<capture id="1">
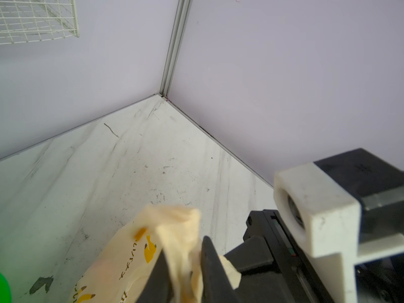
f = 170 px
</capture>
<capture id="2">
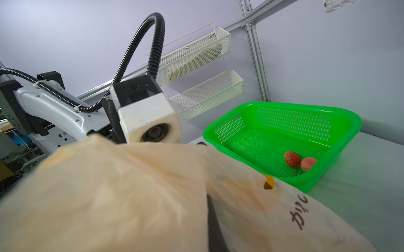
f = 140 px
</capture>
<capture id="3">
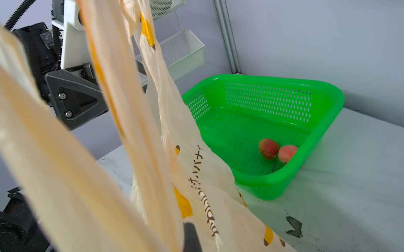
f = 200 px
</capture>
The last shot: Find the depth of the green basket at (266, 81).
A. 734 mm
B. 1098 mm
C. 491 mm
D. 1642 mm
C
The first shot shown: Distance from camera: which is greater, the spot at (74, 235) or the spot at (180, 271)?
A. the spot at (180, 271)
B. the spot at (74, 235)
B
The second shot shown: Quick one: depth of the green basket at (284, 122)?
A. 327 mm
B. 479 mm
B
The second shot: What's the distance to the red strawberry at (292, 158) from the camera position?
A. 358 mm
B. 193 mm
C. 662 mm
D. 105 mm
A
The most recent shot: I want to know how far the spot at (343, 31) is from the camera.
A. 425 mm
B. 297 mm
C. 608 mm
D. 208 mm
A
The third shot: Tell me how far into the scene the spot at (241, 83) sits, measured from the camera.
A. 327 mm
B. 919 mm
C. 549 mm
C
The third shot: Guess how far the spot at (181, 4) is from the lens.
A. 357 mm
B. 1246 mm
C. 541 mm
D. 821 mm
C
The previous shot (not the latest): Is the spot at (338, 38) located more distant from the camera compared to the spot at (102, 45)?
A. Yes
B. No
B
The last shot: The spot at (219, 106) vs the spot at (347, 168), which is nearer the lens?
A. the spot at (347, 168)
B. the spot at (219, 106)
A
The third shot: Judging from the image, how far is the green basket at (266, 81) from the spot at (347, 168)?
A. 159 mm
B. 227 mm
B
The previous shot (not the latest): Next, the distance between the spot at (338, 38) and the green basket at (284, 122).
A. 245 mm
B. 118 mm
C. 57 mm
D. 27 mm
A
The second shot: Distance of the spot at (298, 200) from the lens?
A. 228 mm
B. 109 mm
B
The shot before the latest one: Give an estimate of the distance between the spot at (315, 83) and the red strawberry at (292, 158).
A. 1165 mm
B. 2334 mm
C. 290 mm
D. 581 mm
C
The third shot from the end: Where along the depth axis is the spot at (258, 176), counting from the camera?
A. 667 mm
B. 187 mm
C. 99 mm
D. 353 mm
A
